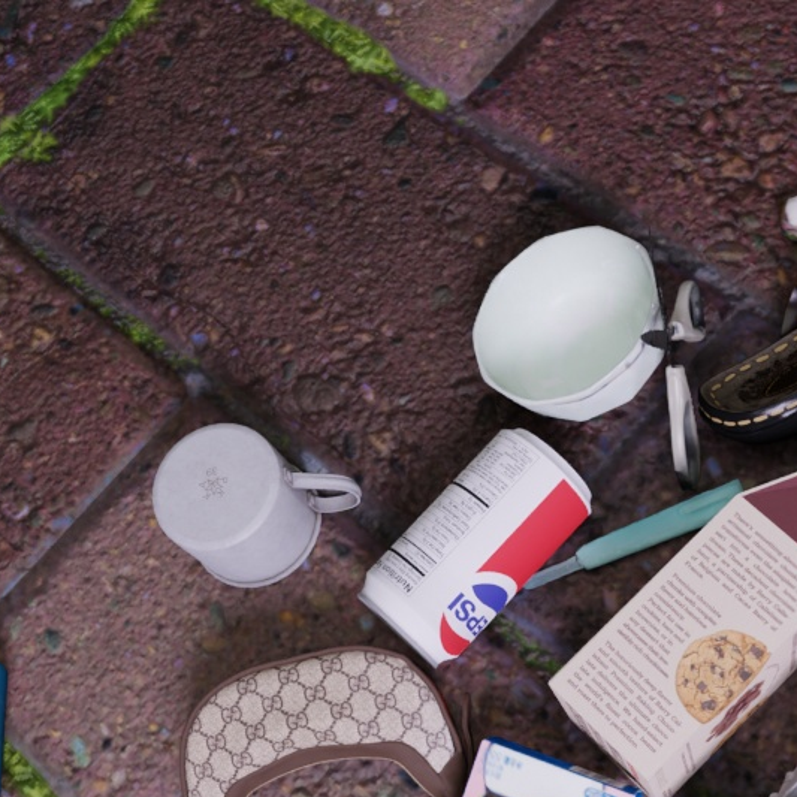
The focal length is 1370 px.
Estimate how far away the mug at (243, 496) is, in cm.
81.8
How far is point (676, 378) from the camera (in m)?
0.762
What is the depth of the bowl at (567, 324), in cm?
80.8
